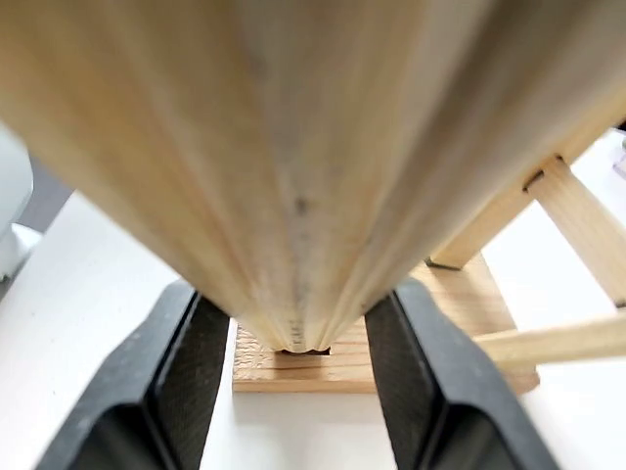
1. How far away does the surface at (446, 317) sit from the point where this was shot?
67 mm.
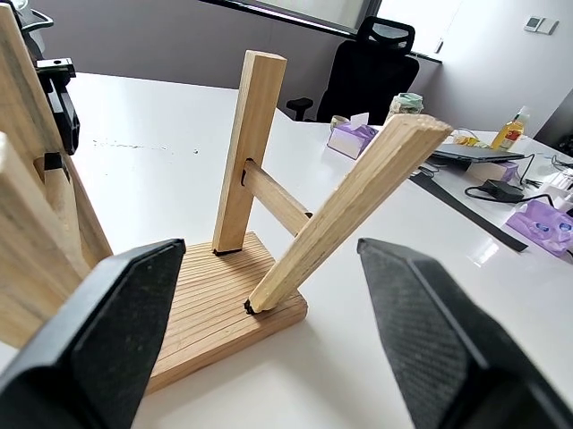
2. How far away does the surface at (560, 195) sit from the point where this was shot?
633 mm.
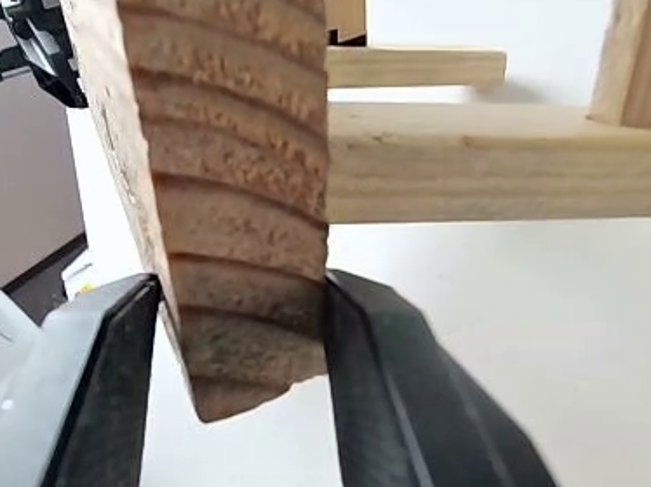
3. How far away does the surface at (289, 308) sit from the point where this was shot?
96 mm.
